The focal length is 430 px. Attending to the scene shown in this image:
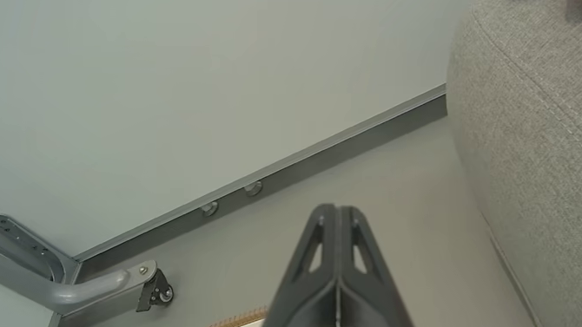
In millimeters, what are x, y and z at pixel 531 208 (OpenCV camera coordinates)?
(148, 28, 249)

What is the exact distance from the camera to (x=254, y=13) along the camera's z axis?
60.9cm

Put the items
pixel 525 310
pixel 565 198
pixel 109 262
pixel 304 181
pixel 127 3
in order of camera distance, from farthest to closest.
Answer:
pixel 109 262
pixel 304 181
pixel 127 3
pixel 525 310
pixel 565 198

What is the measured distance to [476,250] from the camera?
54.3 centimetres

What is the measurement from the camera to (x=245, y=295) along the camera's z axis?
69.3cm

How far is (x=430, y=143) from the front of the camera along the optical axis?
71.8cm

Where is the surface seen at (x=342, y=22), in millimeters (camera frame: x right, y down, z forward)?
(77, -205, 623)

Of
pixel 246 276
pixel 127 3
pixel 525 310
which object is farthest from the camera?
pixel 246 276

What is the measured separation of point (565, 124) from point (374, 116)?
1.658 ft

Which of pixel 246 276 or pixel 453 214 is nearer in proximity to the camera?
pixel 453 214

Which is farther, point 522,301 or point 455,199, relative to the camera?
point 455,199

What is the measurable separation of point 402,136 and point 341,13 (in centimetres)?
26.1

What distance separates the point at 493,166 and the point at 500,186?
0.016 metres

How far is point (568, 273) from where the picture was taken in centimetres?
21.7

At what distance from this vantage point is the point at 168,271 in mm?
836

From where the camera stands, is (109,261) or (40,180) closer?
(40,180)

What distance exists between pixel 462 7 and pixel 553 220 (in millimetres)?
483

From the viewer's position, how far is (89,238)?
2.814 ft

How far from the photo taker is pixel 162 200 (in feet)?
2.662

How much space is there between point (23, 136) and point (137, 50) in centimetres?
25.1

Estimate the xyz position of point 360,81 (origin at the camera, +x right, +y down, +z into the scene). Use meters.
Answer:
(0.113, -0.132, 0.681)

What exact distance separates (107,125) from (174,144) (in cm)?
10.6

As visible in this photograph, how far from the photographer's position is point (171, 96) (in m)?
0.680
